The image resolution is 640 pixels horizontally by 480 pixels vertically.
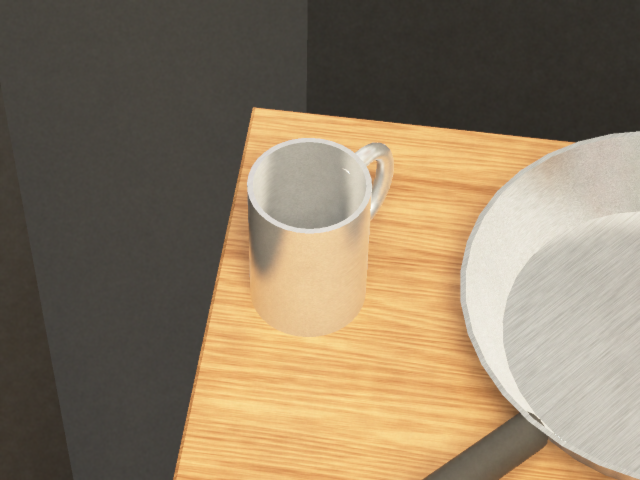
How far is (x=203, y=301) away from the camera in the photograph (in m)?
2.145

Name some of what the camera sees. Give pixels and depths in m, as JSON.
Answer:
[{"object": "mug", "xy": [319, 261], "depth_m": 0.941}]

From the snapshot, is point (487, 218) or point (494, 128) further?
point (494, 128)

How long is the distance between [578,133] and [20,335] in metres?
0.564

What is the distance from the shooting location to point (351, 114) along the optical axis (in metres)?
1.595

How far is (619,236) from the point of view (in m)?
1.037

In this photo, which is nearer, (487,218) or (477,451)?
(477,451)

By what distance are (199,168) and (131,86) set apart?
0.566 ft

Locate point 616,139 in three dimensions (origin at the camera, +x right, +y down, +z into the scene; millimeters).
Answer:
(172, -58, 1031)

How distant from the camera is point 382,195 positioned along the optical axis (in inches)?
39.87

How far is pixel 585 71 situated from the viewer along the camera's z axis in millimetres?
1514

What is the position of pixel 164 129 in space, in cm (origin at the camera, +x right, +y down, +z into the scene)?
(-20.3, -14.4, 231.7)

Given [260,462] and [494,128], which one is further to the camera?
[494,128]

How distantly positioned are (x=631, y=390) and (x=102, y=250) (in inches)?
51.15

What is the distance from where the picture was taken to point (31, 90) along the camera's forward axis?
2356 mm

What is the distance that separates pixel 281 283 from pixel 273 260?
0.058 feet

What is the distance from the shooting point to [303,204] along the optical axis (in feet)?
3.286

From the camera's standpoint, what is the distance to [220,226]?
2.217 metres
